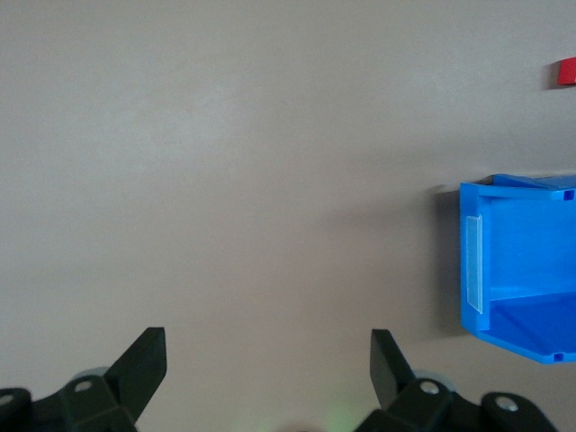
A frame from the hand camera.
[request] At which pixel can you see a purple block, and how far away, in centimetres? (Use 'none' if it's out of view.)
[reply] none
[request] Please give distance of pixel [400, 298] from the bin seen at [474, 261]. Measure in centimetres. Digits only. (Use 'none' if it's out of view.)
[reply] 13.7
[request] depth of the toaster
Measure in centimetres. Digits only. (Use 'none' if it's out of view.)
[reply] none
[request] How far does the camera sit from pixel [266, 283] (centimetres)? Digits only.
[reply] 60.4
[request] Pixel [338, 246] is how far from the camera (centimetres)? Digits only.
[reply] 58.9
